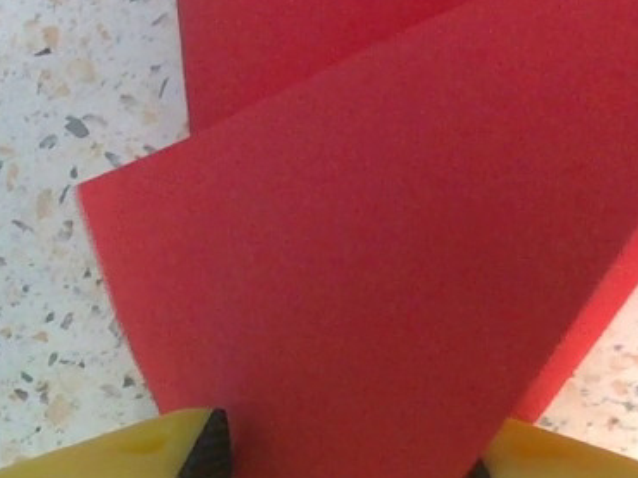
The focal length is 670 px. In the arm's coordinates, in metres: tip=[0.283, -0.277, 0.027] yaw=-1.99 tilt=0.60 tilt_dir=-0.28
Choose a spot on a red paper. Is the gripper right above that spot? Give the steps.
Red paper: pixel (356, 266)
Spot straight below the gripper: (336, 436)
Offset right in the picture ≈ 0.002 m
Offset up in the picture ≈ 0.024 m
Picture right, in the arm's axes = (cos(yaw), sin(yaw)) = (cos(-1.99), sin(-1.99)) = (-0.407, -0.913)
Picture up, in the arm's axes = (-sin(yaw), cos(yaw)) = (0.913, -0.407)
Move = offset right · picture right + offset up · picture up = 0.002 · (-0.407, -0.913) + 0.024 · (0.913, -0.407) = (0.021, -0.012) m
New position = tip + move = (0.283, -0.277) + (0.021, -0.012) = (0.304, -0.289) m
Length of the move = √(0.021² + (-0.012)²) = 0.024 m
Lined up (within 0.02 m)? 0.024 ≥ 0.02, so no
